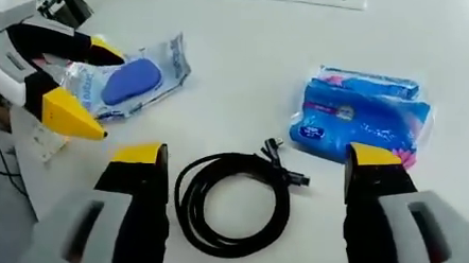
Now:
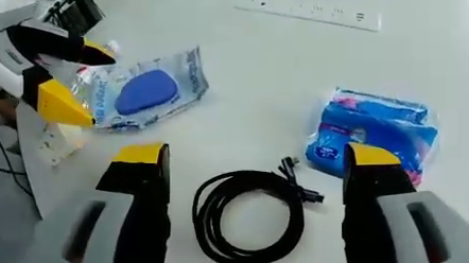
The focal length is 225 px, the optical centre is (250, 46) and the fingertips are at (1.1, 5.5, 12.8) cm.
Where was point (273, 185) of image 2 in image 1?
[256, 168]
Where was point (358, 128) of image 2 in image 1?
[344, 106]
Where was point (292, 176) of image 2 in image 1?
[276, 158]
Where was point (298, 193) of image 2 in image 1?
[283, 176]
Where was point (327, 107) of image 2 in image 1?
[309, 84]
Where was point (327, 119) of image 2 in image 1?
[310, 97]
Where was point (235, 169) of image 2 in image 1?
[216, 151]
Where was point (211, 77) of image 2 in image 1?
[193, 62]
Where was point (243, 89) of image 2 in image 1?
[226, 72]
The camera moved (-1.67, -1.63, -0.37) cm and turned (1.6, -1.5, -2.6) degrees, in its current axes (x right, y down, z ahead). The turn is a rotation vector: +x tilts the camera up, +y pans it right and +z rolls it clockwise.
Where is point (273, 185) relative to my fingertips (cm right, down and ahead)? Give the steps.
In image 1: (256, 168)
Lens distortion: too large to triangulate
Depth by eye ~ 18.5 cm
Right of the camera ~ 2.2 cm
Down from the camera ~ 13.3 cm
Offset = (right, down, depth) - fingertips = (2.2, 13.3, 18.5) - (1.1, 5.5, 12.8) = (1.1, 7.8, 5.7) cm
Between the fingers? no
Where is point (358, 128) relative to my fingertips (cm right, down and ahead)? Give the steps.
In image 1: (344, 106)
Lens distortion: too large to triangulate
Depth by eye ~ 20.3 cm
Right of the camera ~ 11.2 cm
Down from the camera ~ 8.6 cm
Offset = (right, down, depth) - fingertips = (11.2, 8.6, 20.3) - (1.1, 5.5, 12.8) = (10.1, 3.1, 7.5) cm
Between the fingers? no
